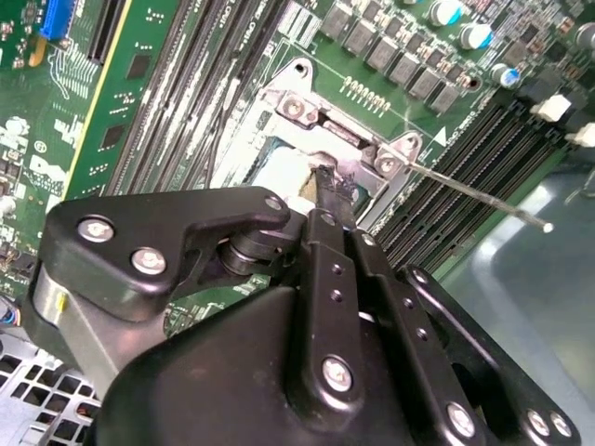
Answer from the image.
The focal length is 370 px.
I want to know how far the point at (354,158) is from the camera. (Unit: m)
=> 0.156 m
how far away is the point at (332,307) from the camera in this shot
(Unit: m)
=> 0.078 m
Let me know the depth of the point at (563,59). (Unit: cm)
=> 14.1 cm
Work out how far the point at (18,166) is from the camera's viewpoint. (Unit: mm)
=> 167 mm
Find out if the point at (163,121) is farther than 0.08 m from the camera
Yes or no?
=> yes
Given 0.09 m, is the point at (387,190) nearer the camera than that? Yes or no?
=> no
